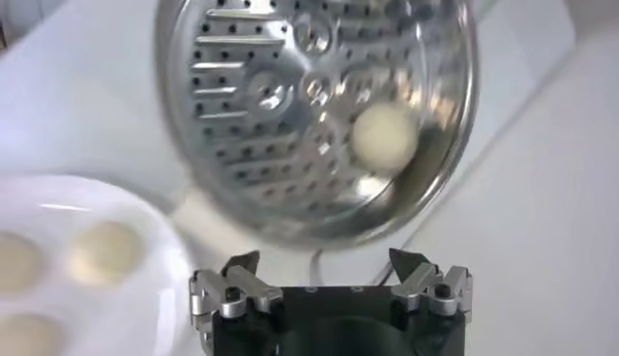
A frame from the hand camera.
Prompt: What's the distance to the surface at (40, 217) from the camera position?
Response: 383 mm

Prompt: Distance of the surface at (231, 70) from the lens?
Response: 301 mm

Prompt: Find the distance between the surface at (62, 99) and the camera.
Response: 379 mm

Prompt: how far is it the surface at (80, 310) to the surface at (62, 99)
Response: 272 mm

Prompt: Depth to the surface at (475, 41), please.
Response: 310 mm

